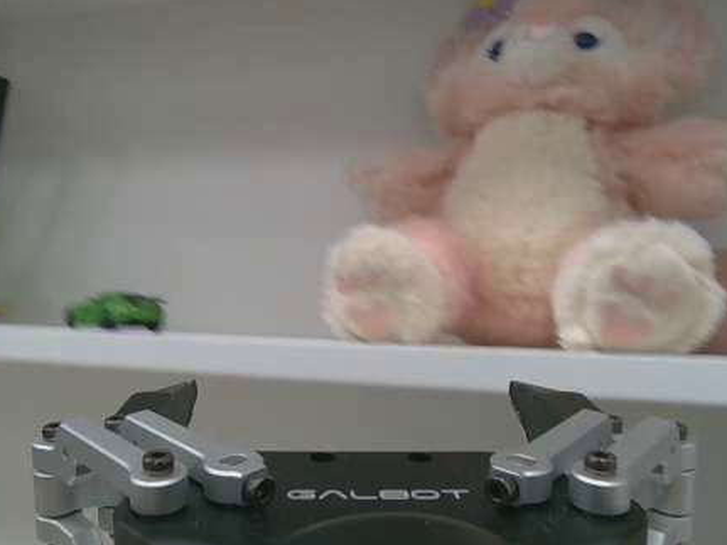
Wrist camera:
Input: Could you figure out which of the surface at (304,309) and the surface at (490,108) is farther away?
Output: The surface at (304,309), I'd say.
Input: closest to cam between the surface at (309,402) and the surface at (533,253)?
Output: The surface at (533,253) is nearer the lens.
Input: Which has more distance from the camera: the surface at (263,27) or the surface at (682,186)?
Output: The farther one is the surface at (263,27).
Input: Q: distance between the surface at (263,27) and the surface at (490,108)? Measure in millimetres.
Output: Around 270 millimetres, point to point.
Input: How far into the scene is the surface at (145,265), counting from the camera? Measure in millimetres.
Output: Approximately 617 millimetres.
